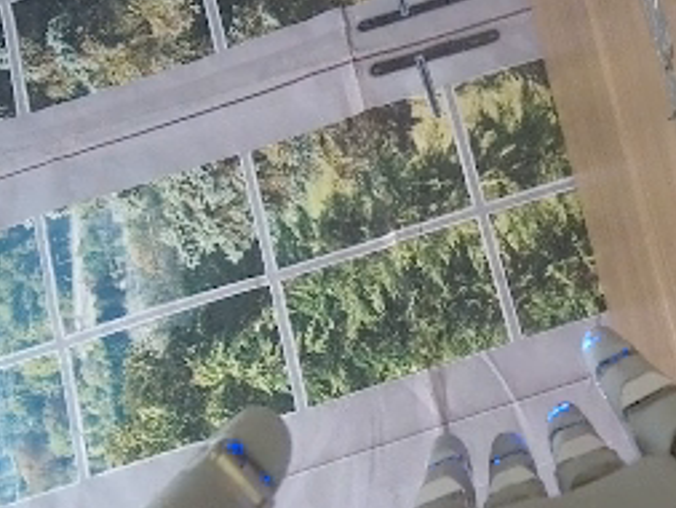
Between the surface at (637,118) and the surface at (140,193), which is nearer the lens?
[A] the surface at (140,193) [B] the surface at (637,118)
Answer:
B
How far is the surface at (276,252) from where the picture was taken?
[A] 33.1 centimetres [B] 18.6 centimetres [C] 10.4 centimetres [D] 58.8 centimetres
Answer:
D
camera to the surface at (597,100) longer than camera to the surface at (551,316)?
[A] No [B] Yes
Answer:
A
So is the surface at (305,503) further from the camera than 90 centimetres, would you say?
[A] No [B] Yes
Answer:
A
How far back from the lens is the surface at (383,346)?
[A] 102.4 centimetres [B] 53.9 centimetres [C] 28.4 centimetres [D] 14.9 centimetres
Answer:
B
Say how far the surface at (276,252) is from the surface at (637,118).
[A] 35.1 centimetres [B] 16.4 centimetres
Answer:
A
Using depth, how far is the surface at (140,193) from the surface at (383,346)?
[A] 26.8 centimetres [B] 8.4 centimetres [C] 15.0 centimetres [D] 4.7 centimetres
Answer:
A
